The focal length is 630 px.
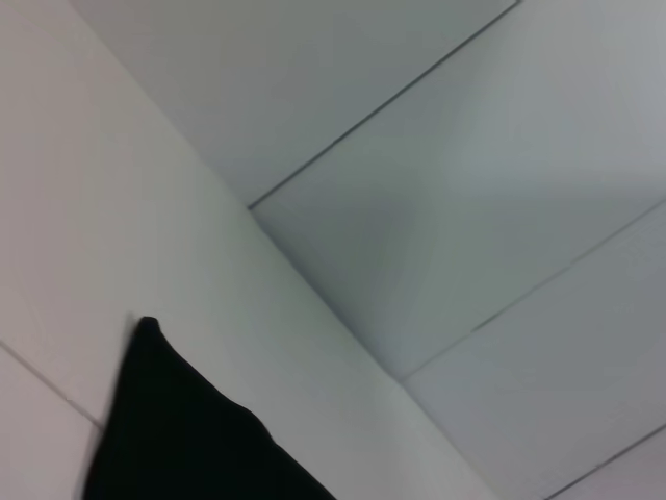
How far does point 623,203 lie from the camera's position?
930mm

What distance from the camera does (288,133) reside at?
85.2cm

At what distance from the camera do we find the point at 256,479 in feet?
1.332

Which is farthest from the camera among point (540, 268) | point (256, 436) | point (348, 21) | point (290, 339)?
point (540, 268)

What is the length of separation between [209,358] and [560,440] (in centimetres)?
79.3

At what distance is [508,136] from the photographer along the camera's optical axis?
0.881 meters

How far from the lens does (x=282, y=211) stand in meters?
0.889

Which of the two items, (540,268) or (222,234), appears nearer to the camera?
(222,234)

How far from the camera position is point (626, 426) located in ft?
3.473

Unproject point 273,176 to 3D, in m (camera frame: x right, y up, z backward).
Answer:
(-0.072, 0.106, -0.870)

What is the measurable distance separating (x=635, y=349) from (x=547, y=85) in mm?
448

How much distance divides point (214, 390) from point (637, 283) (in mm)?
773

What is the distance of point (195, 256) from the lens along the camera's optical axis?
577 millimetres

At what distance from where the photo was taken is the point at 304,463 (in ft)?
1.615

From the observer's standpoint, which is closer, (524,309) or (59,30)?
(59,30)

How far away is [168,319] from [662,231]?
793 millimetres

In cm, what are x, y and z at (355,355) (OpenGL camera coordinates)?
(4.1, -14.0, -87.0)

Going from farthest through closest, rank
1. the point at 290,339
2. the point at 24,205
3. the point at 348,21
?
the point at 348,21, the point at 290,339, the point at 24,205

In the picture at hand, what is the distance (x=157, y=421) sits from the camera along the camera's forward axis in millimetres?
352

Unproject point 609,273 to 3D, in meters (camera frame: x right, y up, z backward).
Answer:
(0.428, -0.030, -0.965)

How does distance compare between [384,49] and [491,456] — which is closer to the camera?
[384,49]

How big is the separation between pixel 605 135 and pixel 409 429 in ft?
1.606

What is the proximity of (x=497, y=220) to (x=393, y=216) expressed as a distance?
0.501 feet
